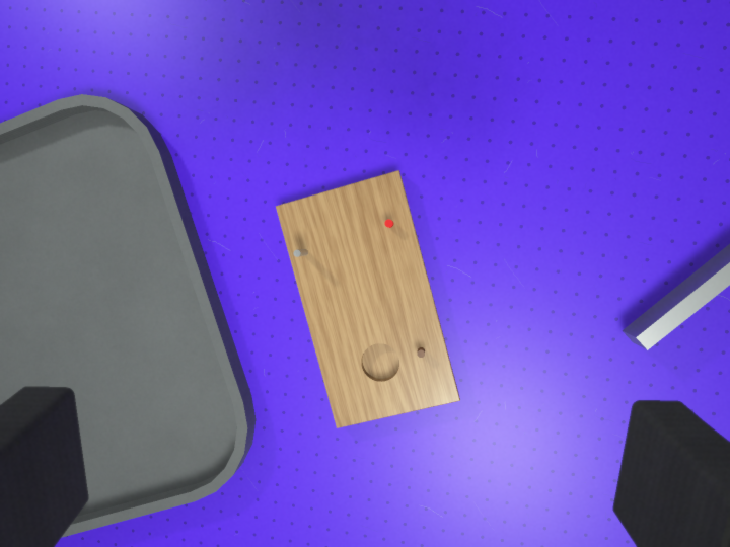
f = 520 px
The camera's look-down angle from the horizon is 82°.
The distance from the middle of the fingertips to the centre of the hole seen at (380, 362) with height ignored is 1.5 inches.
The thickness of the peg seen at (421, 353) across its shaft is 0.2 inches.
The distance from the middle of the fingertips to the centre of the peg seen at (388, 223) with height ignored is 2.0 inches.
